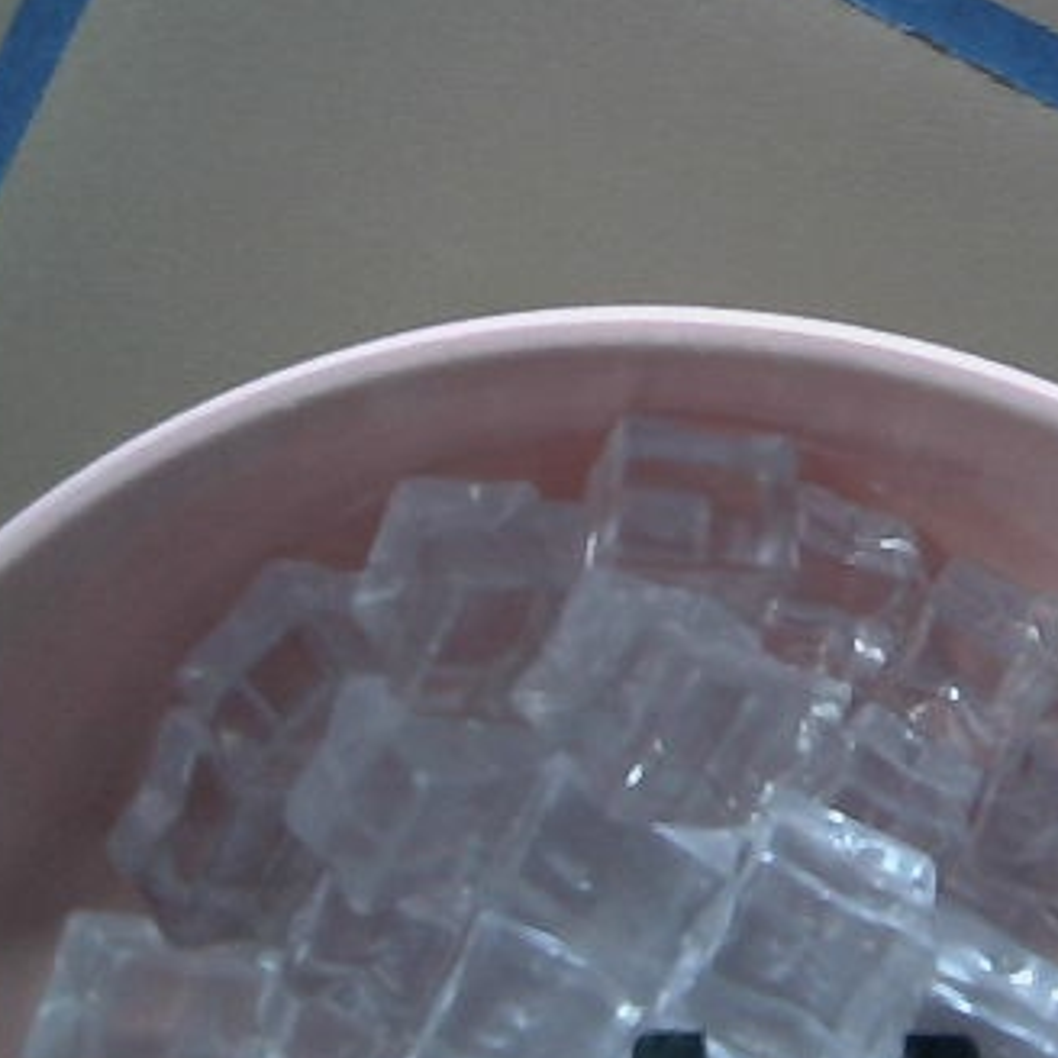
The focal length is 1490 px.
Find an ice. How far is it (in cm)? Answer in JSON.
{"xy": [814, 978], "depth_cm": 17.0}
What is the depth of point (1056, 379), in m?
0.23
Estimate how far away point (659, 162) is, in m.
0.23
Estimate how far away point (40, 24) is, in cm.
24.3
